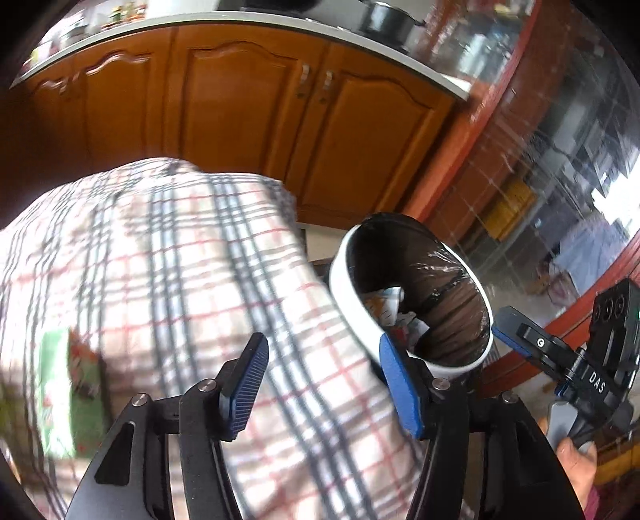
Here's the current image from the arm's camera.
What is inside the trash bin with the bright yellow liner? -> The bin's liner is black, not yellow, and there are some crumpled wrappers in it.
i need the depth for the point at (x=344, y=310)
Answer in mm. Reply in plain English. -> Maybe 189 millimetres.
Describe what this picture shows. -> A wide-angle kitchen view shows black gripper jaws with blue pads in front of a plaid-covered table, a lined trash bin and wooden cabinets.
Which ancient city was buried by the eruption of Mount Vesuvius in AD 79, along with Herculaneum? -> Pompeii
Need depth of the checked tablecloth near (x=181, y=260) from the camera. Answer in mm. Reply in plain English. -> About 195 millimetres from the camera.
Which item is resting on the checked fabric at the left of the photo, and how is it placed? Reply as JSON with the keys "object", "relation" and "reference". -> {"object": "green package", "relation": "on", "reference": "checked fabric"}
